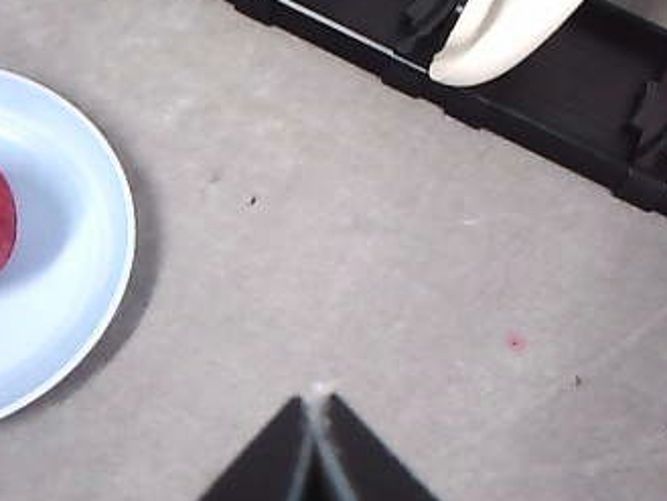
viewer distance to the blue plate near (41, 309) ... 46.1 cm
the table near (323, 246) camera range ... 49.8 cm
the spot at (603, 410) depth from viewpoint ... 48.3 cm
